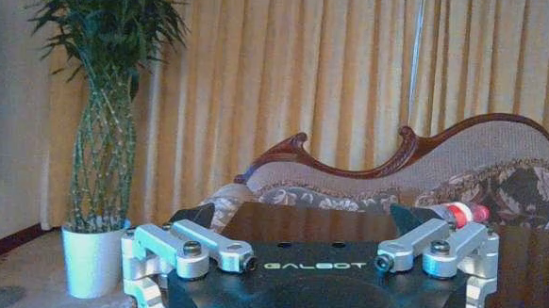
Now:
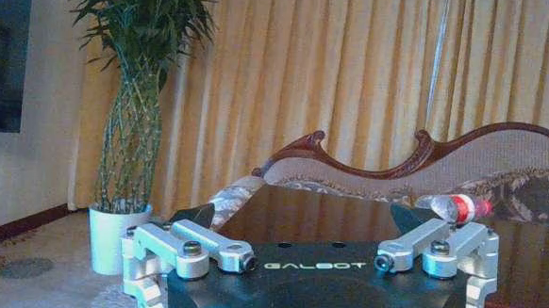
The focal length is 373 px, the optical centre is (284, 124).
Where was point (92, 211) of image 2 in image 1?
[66, 232]
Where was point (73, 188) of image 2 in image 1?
[45, 207]
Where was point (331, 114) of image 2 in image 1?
[312, 114]
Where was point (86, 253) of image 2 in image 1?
[61, 277]
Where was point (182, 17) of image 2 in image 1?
[151, 21]
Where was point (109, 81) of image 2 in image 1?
[77, 93]
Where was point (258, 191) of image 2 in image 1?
[238, 212]
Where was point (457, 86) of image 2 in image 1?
[437, 79]
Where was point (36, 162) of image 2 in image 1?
[2, 182]
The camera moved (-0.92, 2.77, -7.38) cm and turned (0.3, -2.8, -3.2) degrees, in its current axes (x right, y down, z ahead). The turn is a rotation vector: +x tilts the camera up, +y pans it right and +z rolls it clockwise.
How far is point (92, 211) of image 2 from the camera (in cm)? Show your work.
Match in image 1: (66, 232)
Lens distortion: small
Corrected for the turn = (66, 232) rotated by (-0.3, 2.8, 3.2) degrees = (84, 220)
Disparity in y = 220 - 211 = 9 px, too small to triangulate
Depth: about 194.9 cm
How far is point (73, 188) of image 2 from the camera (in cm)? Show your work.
Match in image 1: (45, 207)
Lens distortion: small
Corrected for the turn = (45, 207) rotated by (-0.3, 2.8, 3.2) degrees = (66, 194)
Disparity in x = 66 - 73 = -7 px, too small to triangulate
Depth: about 277.3 cm
